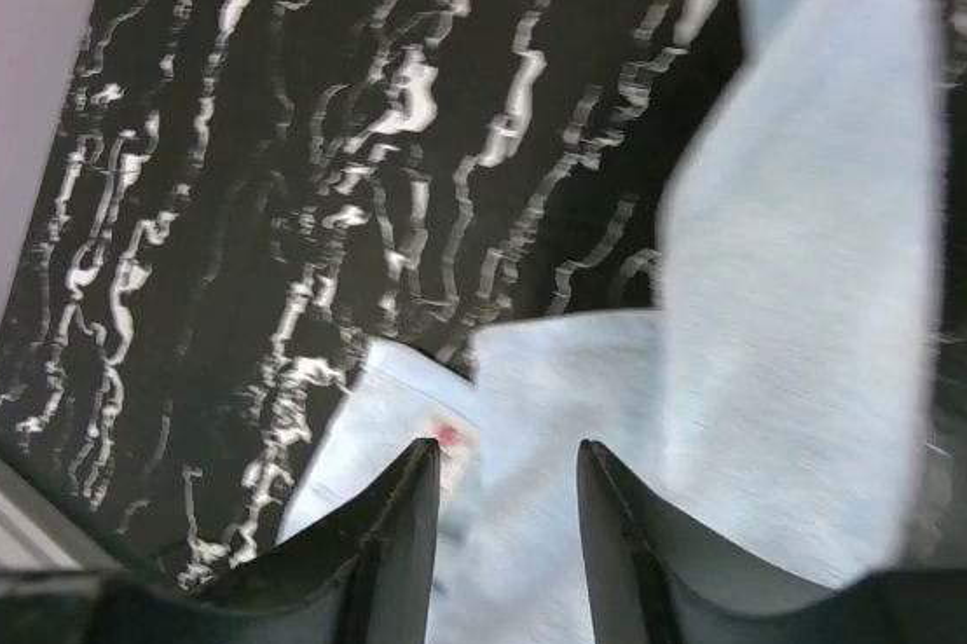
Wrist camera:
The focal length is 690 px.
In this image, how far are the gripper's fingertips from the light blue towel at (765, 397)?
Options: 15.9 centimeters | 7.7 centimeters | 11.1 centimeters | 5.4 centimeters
11.1 centimeters
